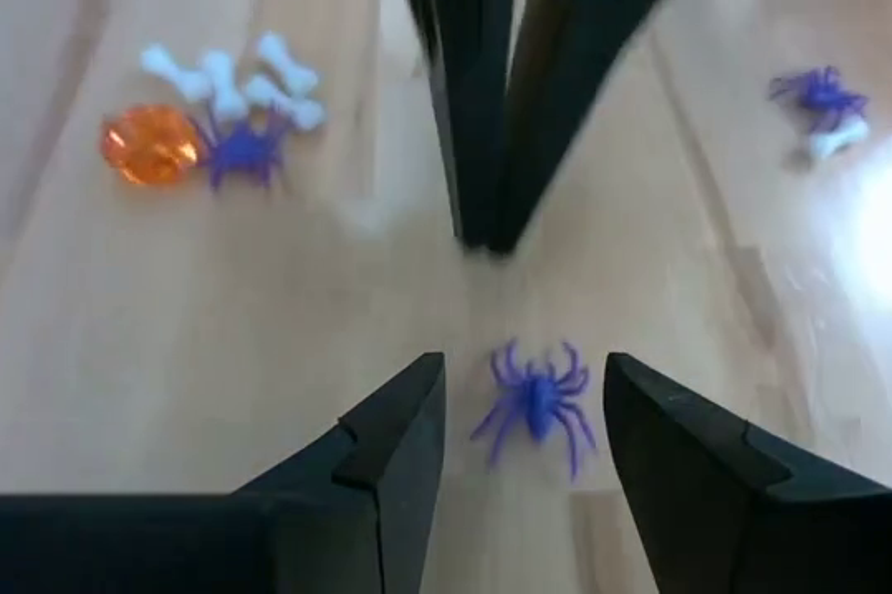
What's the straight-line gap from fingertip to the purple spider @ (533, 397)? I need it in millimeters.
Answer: 19 millimeters
